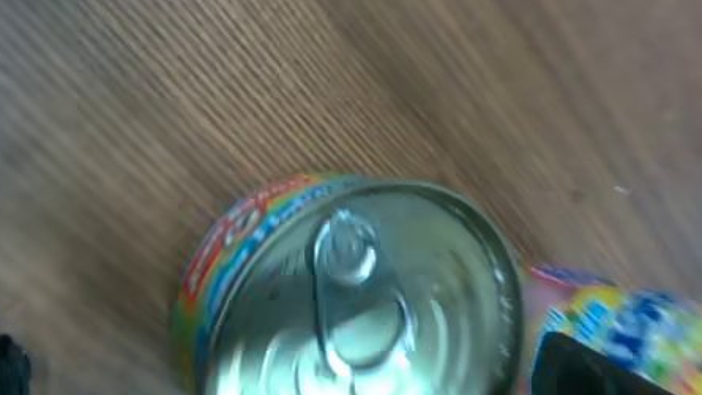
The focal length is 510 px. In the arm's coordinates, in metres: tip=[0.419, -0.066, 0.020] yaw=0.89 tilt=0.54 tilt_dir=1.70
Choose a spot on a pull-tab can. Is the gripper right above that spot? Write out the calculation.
Pull-tab can: pixel (351, 323)
Going straight down, the gripper lands at: (224, 309)
Error right in the image ~ 0.017 m
Error up in the image ~ 0.005 m (measured in the arm's xy plane; from this camera angle, the point appears below the landing spot)
Image right, in the arm's axes = (cos(yaw), sin(yaw)) = (cos(0.89), sin(0.89)) = (0.629, 0.777)
Image up, in the arm's axes = (-sin(yaw), cos(yaw)) = (-0.777, 0.629)
Move = error right * image right + error up * image up = 0.017 * (0.629, 0.777) + 0.005 * (-0.777, 0.629) = (0.007, 0.016) m
New position = tip + move = (0.419, -0.066) + (0.007, 0.016) = (0.426, -0.050) m
Length of the move = sqrt(0.007**2 + 0.016**2) = 0.017 m
Lined up (within 0.02 m)? 0.017 < 0.02, so yes
